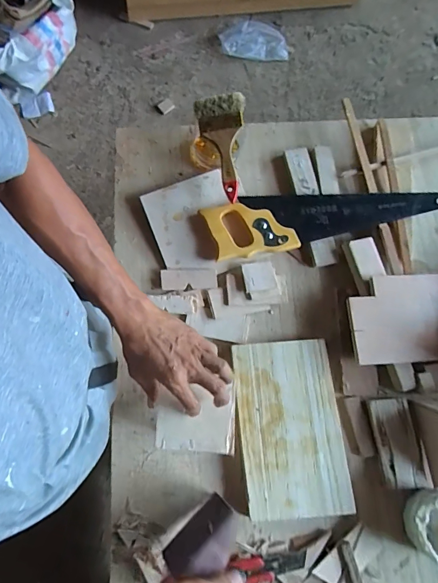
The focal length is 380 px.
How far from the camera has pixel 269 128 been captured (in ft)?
2.331

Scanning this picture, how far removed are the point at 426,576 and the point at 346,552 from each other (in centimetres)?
11.8

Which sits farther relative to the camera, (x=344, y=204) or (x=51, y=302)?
(x=344, y=204)

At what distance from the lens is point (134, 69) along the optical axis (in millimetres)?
1669

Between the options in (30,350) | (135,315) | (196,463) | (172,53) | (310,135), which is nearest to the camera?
(30,350)

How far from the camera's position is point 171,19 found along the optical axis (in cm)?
172.9

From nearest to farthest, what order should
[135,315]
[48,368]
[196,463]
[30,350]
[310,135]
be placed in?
[30,350], [48,368], [135,315], [196,463], [310,135]

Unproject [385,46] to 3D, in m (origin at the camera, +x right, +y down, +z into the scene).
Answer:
(0.777, -1.164, 1.794)

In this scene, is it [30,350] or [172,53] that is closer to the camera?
[30,350]

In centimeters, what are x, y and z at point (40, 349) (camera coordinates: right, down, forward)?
(-15.1, 4.8, 30.6)

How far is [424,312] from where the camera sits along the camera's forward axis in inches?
24.66

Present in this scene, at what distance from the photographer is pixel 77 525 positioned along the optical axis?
4.023 feet

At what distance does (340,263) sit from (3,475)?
0.549 meters

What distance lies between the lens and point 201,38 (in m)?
1.689

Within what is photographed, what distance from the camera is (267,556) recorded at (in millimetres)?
536

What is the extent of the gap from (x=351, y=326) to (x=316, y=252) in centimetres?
13.3

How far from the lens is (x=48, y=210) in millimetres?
366

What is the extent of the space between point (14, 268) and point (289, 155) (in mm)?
555

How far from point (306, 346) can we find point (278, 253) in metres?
0.159

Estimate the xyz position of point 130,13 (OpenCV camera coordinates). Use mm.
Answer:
(-436, -1367, 1712)

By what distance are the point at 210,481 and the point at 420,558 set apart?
0.302 m

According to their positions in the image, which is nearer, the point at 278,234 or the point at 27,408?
the point at 27,408

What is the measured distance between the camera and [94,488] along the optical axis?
1273mm
